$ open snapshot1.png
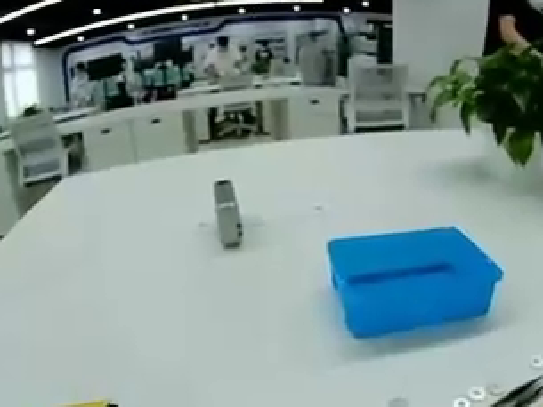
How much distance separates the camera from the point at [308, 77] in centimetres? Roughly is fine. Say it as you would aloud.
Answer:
three hundred forty centimetres
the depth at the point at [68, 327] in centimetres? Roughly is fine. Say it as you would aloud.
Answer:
thirty-nine centimetres
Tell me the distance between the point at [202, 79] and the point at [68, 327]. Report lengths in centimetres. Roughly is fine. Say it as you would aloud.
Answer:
five hundred thirty-five centimetres
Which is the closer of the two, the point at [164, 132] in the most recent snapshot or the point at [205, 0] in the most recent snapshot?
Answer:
the point at [164, 132] in the most recent snapshot
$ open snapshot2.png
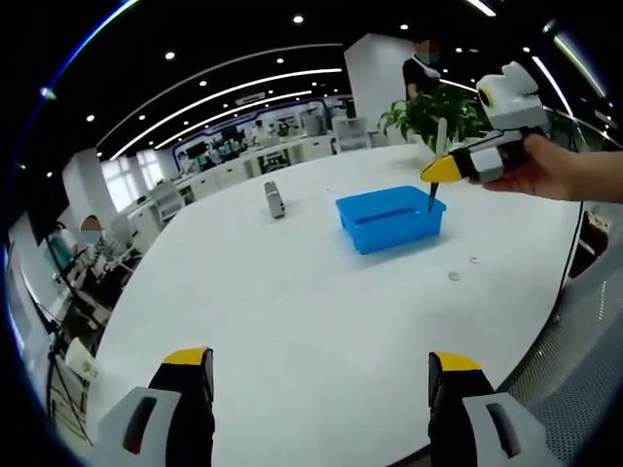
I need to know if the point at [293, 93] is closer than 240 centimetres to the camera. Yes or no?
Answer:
no
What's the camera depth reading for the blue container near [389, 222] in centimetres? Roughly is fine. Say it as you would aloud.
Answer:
twenty-nine centimetres
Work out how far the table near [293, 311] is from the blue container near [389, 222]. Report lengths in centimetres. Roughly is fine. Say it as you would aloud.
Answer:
eighteen centimetres
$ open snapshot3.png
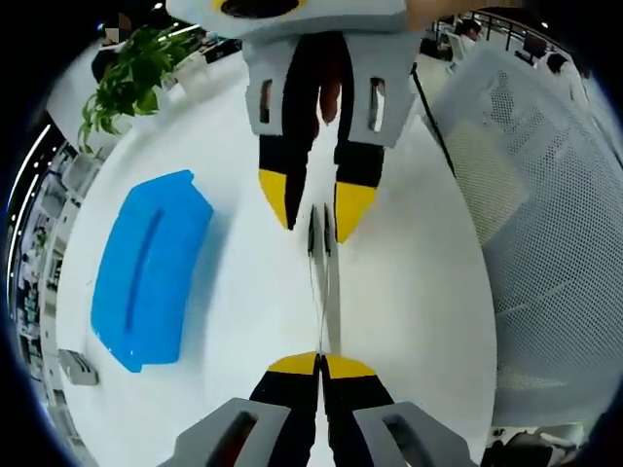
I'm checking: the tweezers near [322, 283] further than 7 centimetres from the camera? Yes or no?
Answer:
yes
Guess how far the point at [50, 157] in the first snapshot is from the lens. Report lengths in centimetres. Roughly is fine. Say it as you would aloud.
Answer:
two hundred fifty-three centimetres
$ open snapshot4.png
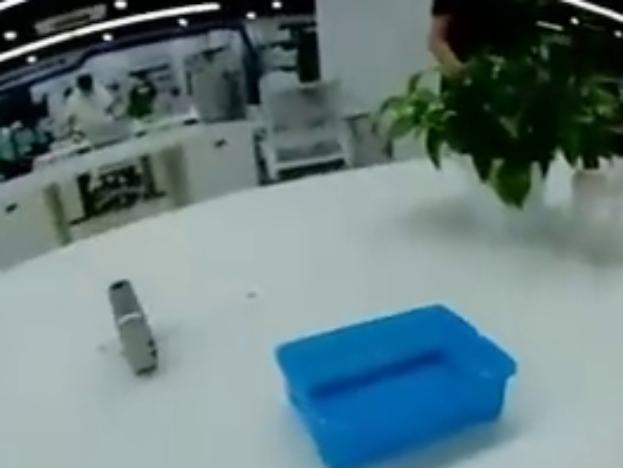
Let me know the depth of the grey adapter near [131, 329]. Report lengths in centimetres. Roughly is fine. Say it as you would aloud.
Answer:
forty-eight centimetres
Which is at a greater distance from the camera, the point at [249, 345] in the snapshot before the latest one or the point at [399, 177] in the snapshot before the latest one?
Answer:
the point at [399, 177] in the snapshot before the latest one
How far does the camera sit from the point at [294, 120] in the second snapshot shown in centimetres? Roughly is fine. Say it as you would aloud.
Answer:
four hundred forty-four centimetres
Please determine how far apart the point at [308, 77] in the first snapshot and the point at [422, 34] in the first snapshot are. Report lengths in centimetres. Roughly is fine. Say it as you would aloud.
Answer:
one hundred fifteen centimetres
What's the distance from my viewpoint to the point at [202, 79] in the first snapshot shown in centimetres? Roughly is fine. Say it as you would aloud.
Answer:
five hundred thirty centimetres
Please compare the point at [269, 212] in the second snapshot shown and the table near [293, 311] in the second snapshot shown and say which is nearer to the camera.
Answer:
the table near [293, 311] in the second snapshot shown
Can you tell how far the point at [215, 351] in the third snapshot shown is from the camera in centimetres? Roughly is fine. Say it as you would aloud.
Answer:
thirteen centimetres
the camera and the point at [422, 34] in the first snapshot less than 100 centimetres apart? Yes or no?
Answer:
no
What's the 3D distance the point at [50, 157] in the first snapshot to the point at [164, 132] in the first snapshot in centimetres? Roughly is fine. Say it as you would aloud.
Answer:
ninety-four centimetres
